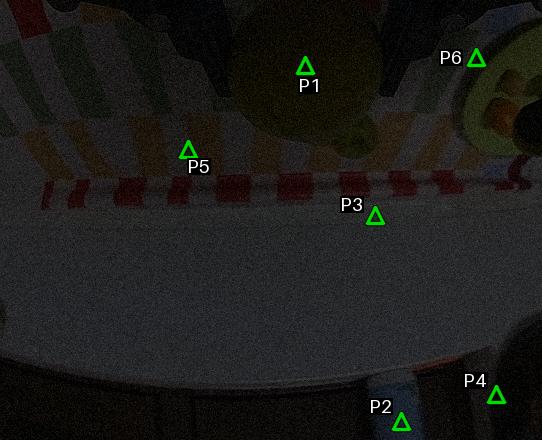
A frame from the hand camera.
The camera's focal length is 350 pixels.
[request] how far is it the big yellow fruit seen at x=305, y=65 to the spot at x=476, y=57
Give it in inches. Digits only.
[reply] 11.0
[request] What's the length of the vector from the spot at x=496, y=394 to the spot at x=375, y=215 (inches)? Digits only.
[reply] 11.0
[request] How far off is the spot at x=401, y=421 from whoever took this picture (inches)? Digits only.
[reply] 12.5
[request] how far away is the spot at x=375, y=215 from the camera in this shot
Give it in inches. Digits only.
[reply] 16.9
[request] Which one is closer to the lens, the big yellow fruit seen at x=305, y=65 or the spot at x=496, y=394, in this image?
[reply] big yellow fruit seen at x=305, y=65
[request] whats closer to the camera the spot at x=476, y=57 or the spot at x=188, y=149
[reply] spot at x=476, y=57
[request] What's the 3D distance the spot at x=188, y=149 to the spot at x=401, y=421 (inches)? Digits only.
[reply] 15.4
